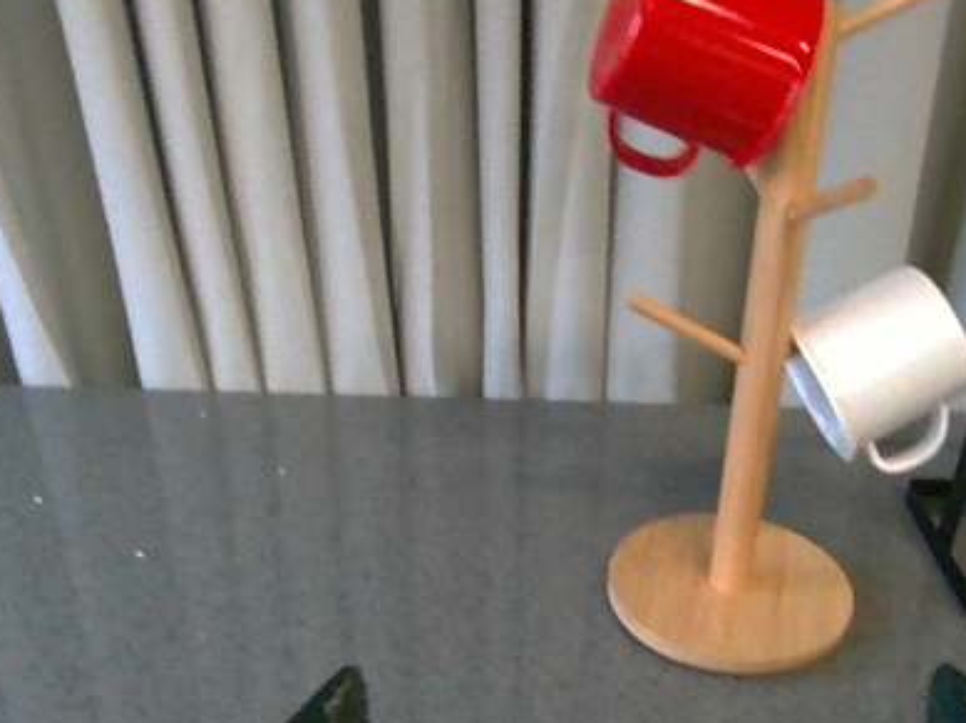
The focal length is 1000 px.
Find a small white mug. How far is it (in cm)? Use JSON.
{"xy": [885, 366], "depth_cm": 43.9}
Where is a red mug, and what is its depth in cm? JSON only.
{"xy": [711, 48], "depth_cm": 35.9}
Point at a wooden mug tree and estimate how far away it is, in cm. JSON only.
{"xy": [738, 359], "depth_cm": 45.1}
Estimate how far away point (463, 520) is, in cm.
58.9
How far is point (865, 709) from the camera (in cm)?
45.9
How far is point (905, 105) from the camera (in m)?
0.60
